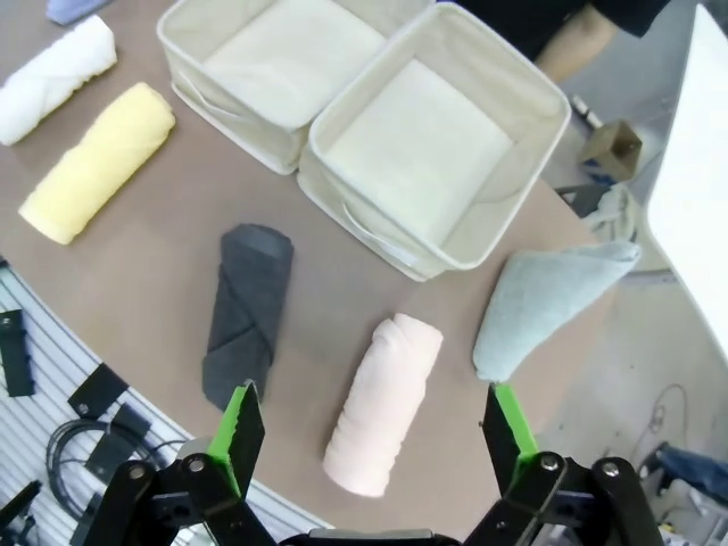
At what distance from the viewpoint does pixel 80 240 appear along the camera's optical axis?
44.5 cm

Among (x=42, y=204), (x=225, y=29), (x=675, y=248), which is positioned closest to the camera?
(x=42, y=204)

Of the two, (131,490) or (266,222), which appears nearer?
(131,490)

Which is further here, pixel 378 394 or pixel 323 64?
pixel 323 64

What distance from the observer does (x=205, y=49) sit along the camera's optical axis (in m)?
0.47

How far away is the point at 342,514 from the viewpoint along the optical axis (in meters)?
0.51

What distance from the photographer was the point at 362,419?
455mm

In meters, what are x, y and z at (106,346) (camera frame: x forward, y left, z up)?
(0.449, 0.327, -0.081)

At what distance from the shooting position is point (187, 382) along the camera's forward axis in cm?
47.0

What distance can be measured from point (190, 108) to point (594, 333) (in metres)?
0.70

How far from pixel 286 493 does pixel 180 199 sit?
40.2cm

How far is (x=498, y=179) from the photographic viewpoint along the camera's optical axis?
0.54 m

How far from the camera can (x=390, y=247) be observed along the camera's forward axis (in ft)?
1.48

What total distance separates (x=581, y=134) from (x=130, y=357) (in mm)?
2006

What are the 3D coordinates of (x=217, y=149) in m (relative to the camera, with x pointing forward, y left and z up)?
(0.491, 0.189, 0.171)

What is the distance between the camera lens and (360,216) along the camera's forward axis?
43.6cm

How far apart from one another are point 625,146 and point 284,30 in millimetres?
1731

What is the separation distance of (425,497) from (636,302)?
1.83 metres

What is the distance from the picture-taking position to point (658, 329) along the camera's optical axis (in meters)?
1.85

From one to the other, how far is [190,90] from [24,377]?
547mm

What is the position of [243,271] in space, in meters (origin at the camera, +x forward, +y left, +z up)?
(0.422, 0.127, 0.012)

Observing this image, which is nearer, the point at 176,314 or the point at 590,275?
the point at 590,275

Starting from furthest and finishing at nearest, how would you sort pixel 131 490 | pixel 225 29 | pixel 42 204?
pixel 225 29 → pixel 42 204 → pixel 131 490
